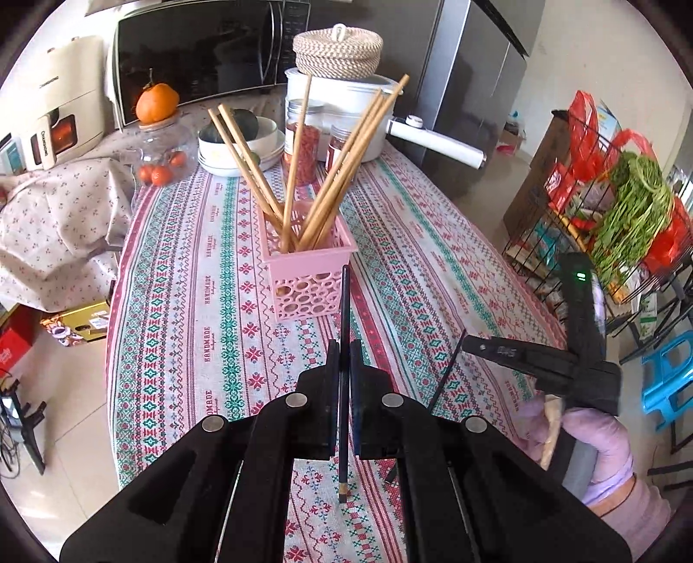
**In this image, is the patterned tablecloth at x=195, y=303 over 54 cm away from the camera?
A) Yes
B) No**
B

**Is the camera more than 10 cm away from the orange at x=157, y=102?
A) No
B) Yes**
B

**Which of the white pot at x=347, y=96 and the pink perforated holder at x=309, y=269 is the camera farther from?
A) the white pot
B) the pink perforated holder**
A

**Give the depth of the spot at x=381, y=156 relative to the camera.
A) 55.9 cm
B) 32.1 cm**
A

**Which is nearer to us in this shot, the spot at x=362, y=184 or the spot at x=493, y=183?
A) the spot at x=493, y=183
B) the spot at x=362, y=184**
B

